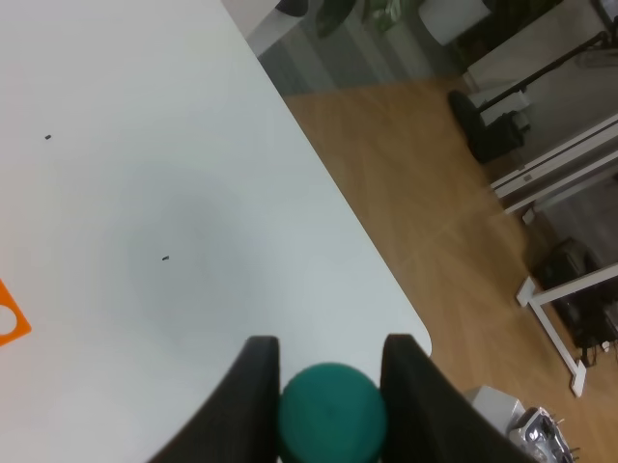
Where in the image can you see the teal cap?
column 333, row 420
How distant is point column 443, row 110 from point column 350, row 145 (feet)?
3.2
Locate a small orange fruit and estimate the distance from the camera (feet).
no small orange fruit visible
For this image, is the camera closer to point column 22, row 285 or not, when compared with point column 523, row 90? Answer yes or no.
yes
